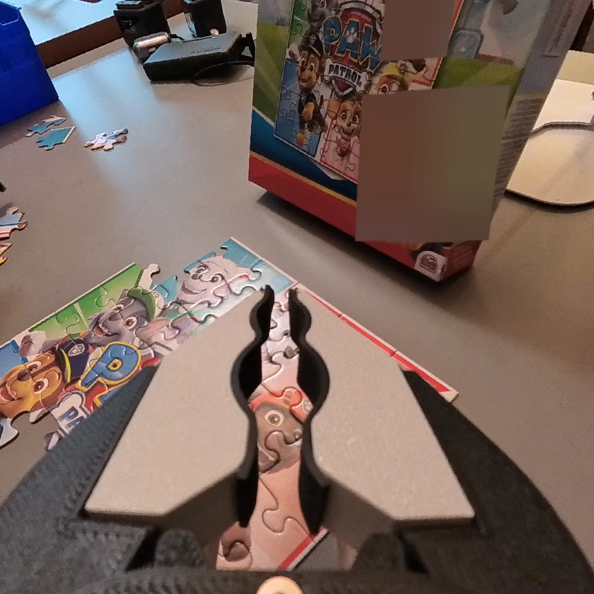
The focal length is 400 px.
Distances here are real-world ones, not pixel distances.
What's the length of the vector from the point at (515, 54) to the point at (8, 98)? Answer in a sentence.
The point at (515, 54) and the point at (8, 98) sit about 60.6 centimeters from each other.
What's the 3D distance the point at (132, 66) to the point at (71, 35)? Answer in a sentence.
The estimated distance from the point at (71, 35) to the point at (132, 66) is 18.7 centimeters.
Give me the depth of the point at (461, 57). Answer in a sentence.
The point at (461, 57) has a depth from the camera of 19.1 centimeters.
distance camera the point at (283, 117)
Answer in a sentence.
Measured from the camera, the point at (283, 117) is 28.2 centimeters away.
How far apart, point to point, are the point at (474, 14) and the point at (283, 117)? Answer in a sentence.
The point at (474, 14) and the point at (283, 117) sit about 13.0 centimeters from each other.
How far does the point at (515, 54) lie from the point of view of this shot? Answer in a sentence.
From where the picture was taken, the point at (515, 54) is about 17.6 centimeters away.
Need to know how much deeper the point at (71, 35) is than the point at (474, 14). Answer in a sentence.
From the camera, the point at (71, 35) is more distant than the point at (474, 14) by 51.7 centimeters.
